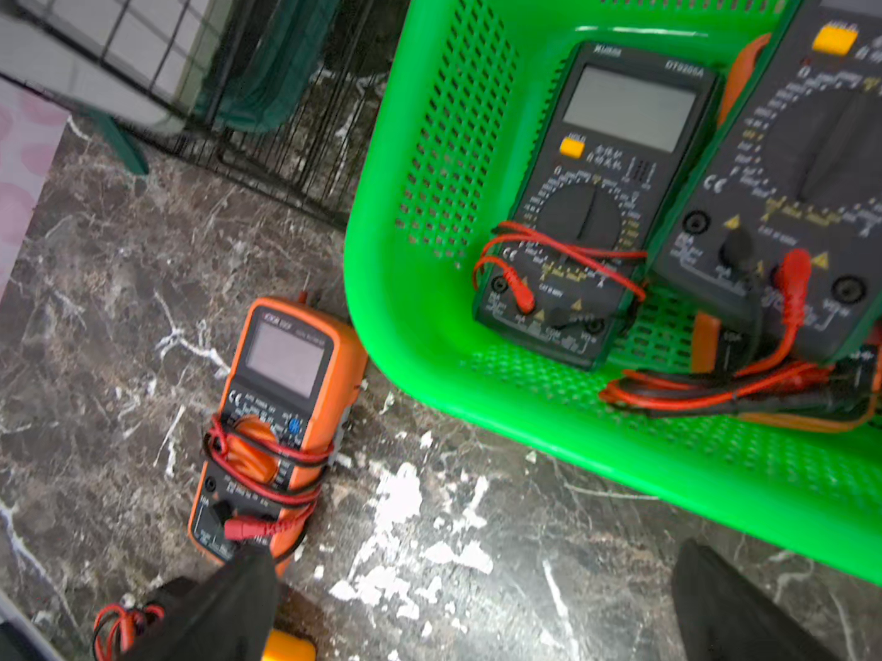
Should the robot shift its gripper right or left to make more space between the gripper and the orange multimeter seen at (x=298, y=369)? right
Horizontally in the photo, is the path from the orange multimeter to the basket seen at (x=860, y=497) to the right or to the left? right
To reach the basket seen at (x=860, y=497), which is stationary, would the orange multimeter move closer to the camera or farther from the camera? closer
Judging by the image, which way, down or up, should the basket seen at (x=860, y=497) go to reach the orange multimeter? up
